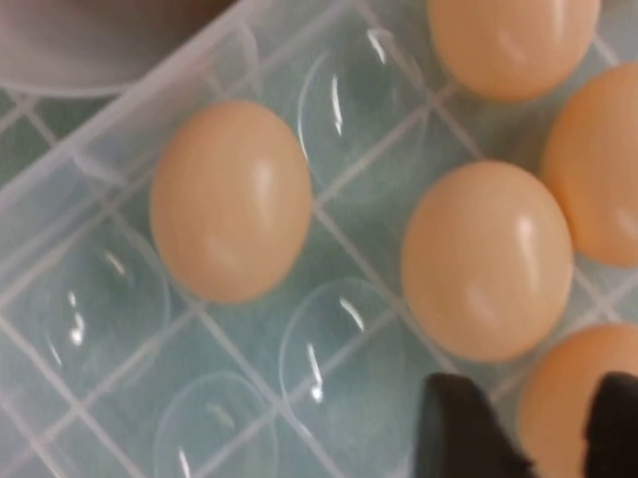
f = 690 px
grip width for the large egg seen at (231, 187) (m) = 0.043
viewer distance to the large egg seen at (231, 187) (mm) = 173
